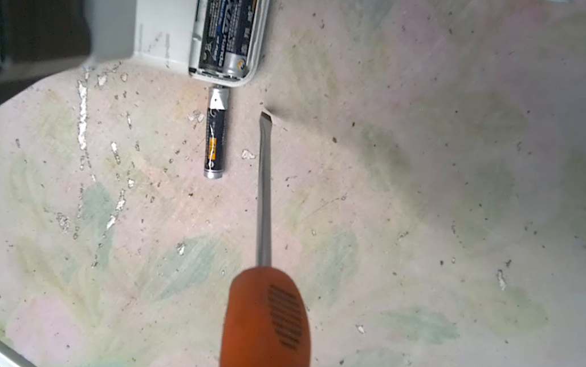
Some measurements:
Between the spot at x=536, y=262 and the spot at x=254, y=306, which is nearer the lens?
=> the spot at x=254, y=306
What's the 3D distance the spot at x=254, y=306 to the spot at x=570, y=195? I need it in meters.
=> 0.193 meters
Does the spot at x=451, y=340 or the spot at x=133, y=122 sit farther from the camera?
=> the spot at x=451, y=340
